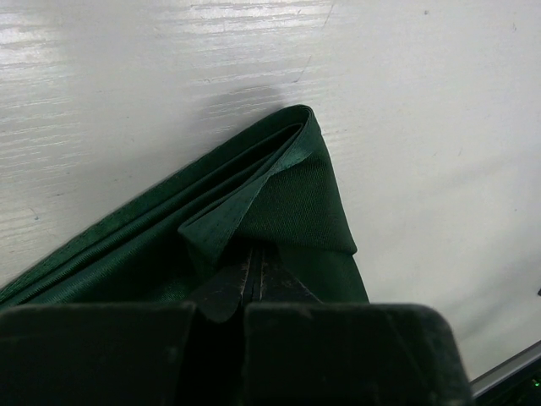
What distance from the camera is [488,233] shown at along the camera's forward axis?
0.244m

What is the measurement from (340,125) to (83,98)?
102 mm

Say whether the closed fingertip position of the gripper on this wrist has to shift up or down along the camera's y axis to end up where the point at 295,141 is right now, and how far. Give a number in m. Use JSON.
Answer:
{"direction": "up", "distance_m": 0.044}

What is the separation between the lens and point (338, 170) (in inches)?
6.34

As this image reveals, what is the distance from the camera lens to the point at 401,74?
0.153 meters

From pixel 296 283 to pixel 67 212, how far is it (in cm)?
8.8

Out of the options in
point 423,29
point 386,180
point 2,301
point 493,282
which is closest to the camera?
point 2,301

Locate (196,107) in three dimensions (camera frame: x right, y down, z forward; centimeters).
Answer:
(-2.8, -3.7, 12.2)

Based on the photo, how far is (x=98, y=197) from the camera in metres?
0.121

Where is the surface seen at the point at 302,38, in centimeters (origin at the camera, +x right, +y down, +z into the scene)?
(1.1, -6.5, 12.7)

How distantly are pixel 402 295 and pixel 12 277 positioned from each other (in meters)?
0.221

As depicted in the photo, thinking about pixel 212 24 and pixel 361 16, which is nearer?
pixel 212 24

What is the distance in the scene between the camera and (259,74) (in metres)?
0.126

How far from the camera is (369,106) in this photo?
0.153m

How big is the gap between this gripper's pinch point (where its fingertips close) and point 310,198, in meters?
0.031

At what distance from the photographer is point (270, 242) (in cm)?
13.7

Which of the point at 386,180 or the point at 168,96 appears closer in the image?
the point at 168,96

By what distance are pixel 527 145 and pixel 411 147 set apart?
0.106 meters

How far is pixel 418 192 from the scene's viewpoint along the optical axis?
0.192 m

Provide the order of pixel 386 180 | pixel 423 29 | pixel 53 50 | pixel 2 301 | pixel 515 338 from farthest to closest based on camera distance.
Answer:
pixel 515 338, pixel 386 180, pixel 423 29, pixel 2 301, pixel 53 50

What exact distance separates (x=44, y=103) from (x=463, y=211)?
9.21 inches

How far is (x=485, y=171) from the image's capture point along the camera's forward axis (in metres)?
0.211

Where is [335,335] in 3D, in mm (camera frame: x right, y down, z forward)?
(6, 12, 32)

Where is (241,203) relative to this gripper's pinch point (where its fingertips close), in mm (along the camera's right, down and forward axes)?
(-7, -18, -17)

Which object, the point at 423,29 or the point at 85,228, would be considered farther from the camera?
the point at 423,29

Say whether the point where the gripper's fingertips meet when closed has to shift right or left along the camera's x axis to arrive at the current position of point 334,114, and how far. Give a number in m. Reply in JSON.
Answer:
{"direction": "right", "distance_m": 0.033}

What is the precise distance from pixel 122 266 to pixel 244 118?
0.076 meters
